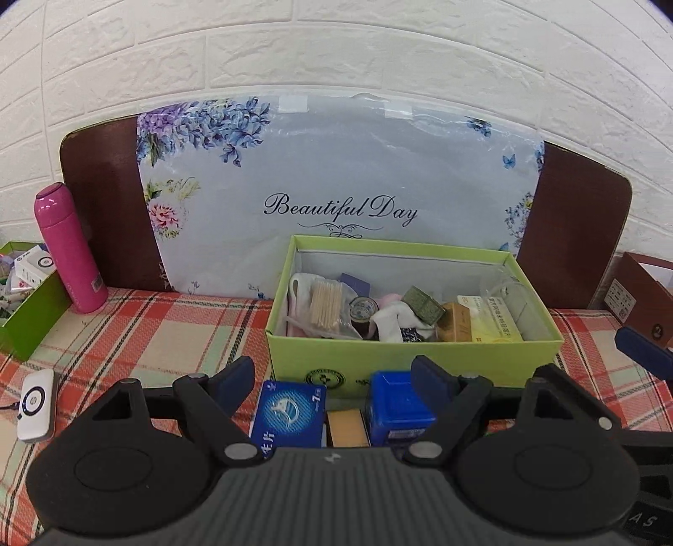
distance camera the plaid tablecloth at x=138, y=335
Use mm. 340 millimeters
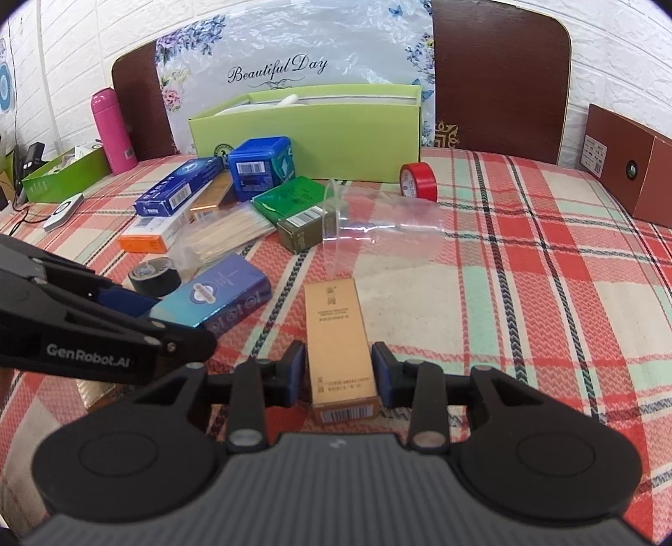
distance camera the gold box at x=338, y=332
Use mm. 140 millimeters
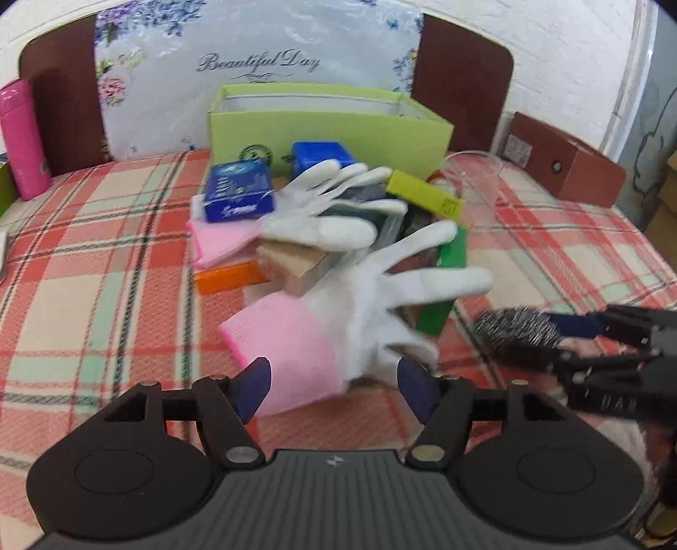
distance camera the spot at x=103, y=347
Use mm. 176 millimeters
